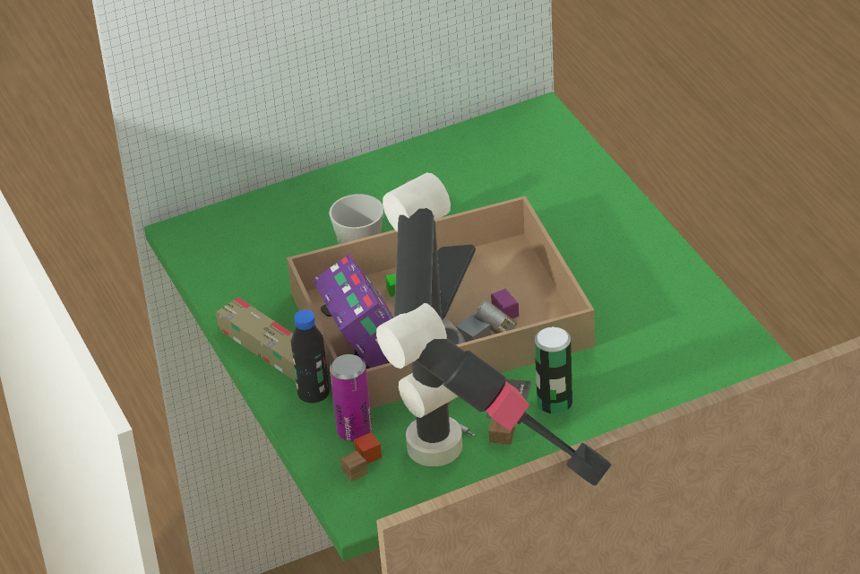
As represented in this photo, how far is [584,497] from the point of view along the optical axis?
127.47 inches

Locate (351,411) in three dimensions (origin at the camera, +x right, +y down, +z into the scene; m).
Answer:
(-0.115, 0.182, 3.510)

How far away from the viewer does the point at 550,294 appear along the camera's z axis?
3.777 meters

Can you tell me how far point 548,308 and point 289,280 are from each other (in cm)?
41.3

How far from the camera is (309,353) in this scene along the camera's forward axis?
355.9cm

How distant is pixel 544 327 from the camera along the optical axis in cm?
362.2

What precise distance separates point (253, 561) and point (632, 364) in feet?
3.966

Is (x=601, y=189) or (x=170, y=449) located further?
(x=170, y=449)

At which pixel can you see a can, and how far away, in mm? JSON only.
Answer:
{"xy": [554, 370], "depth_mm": 3512}

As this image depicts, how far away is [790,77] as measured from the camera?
5.727 metres

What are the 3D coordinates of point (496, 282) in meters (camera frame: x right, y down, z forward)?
(0.106, -0.006, 3.805)

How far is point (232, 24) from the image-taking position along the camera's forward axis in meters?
3.830

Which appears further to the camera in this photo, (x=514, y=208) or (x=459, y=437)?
(x=514, y=208)

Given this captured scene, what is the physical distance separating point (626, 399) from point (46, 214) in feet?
7.417

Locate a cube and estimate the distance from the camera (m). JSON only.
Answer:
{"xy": [354, 465], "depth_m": 3.478}

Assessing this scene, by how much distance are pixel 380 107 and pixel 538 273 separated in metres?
0.454

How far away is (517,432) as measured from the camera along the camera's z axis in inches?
139.77

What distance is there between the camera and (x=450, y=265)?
12.139ft

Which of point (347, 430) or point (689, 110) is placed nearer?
point (347, 430)
